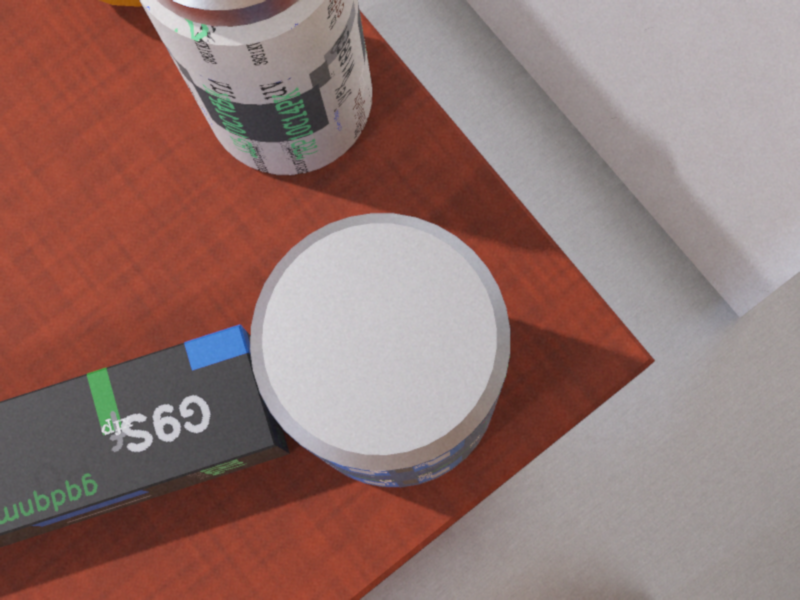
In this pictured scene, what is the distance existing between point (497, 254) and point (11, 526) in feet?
0.64

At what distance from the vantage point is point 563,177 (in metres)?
1.15

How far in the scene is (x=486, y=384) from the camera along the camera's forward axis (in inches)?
13.96

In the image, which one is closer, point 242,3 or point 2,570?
point 242,3

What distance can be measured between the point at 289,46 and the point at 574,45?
690 millimetres

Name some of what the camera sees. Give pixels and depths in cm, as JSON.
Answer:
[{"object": "can", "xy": [382, 348], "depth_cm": 35.8}]

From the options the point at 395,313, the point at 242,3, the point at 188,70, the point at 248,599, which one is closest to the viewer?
the point at 242,3

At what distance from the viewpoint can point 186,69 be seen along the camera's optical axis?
391 mm

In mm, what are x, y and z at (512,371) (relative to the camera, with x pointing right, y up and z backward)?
(41, -26, -466)

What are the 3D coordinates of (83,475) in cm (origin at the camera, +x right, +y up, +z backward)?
(-10.6, -5.9, -42.6)

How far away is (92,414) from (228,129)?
0.351 ft

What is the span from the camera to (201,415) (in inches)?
16.88

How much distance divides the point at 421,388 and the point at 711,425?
0.80 meters

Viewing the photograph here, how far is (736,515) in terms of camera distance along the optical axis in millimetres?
1089

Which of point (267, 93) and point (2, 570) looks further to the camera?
point (2, 570)

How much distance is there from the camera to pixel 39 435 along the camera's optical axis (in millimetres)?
429

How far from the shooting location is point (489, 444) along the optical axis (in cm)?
46.1

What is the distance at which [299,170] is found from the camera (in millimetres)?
473
